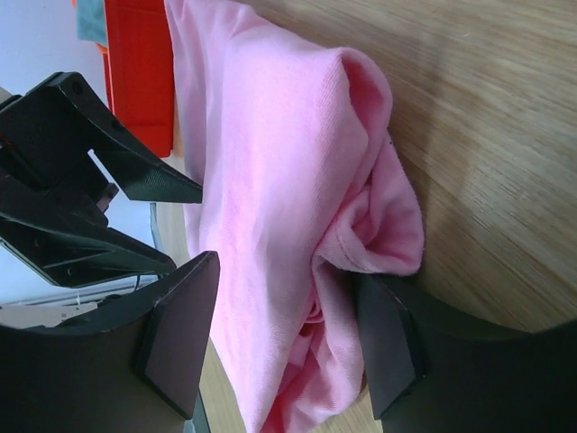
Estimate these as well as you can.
Camera-to-surface at <118, 387> range, in centimetres? A rough figure will do. -> Close to 7 cm.
How far does the camera sit from the surface at <96, 233>, in centimetres? A rough figure will do. -> Looks like 20 cm.
Checking: how far is the surface at <154, 45> from my camera right now, in centimetres? A rough figure will do. -> Roughly 43 cm from the viewpoint.
Are the camera and the surface at <140, 132> separated by more than 20 cm? -> yes
camera to the surface at <324, 131> longer than camera to the surface at <430, 400>? -> yes
Tell me the distance from the viewpoint to the surface at <473, 200>. In centimetres, please. A rough figure will do. -> Close to 10 cm.
distance from the surface at <118, 387> to the surface at <324, 131>, in centimetres? A rough figure will do. -> Around 8 cm.
If you measured straight from the surface at <140, 132> to the surface at <473, 200> with a ruler, what would you get, in centimetres? A rough figure will do. -> Around 48 cm, point to point.
